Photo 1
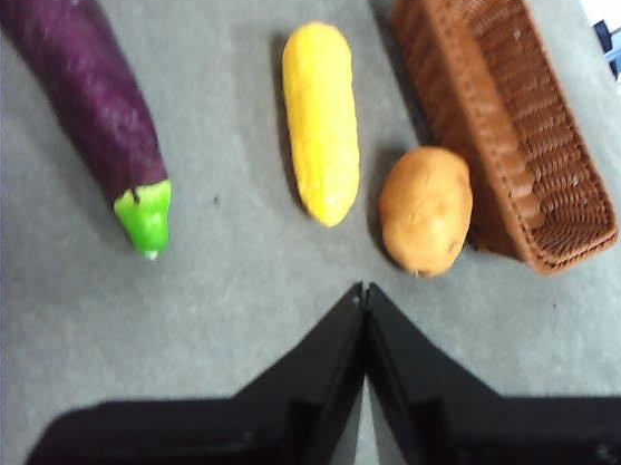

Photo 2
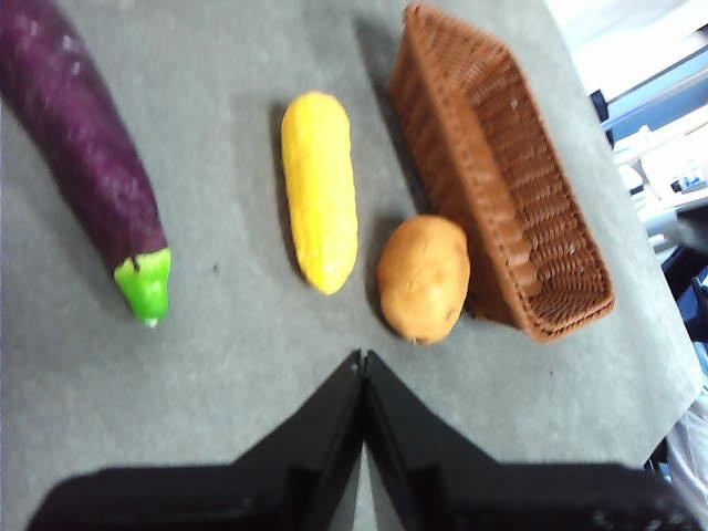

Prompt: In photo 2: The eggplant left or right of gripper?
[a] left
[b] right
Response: a

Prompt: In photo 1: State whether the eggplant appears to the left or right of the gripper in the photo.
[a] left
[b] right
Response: a

